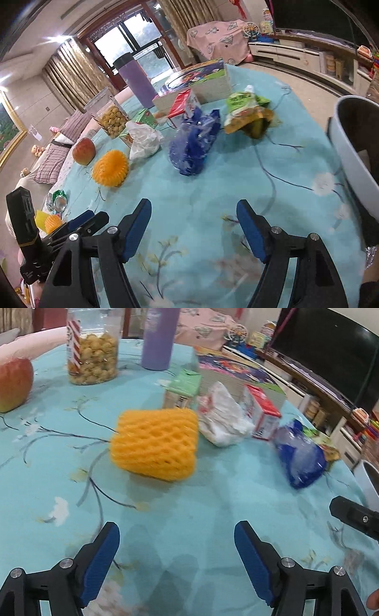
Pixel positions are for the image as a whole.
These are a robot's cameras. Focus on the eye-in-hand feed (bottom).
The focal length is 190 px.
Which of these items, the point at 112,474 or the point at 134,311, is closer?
the point at 112,474

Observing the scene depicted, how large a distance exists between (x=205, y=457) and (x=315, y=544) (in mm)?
159

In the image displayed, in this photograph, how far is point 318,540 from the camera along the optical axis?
16.9 centimetres

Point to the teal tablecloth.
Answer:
[174, 510]

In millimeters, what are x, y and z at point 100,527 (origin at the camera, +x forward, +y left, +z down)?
(137, 70, 51)

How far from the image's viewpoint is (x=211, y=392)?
215 millimetres

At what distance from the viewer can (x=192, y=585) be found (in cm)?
12.2

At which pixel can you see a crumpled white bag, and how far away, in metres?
(221, 419), 0.212 metres

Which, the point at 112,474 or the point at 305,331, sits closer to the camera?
the point at 112,474

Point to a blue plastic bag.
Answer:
(299, 457)

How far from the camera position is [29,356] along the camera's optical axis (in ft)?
3.538

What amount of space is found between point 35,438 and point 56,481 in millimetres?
84

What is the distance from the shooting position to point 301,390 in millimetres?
1466

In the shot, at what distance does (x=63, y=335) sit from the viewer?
3.948 ft

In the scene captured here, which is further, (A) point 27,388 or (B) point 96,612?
(A) point 27,388

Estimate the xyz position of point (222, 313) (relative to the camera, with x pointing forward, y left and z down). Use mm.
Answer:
(1997, -466, -1941)

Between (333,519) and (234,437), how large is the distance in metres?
0.168

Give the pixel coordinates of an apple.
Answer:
(10, 383)

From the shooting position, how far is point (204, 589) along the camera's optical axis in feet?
0.396

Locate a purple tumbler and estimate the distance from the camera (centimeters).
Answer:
(161, 325), 30.2 centimeters

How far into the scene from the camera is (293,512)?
19.1 cm

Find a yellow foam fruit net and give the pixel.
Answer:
[155,444]

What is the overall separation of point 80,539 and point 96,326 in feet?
1.004
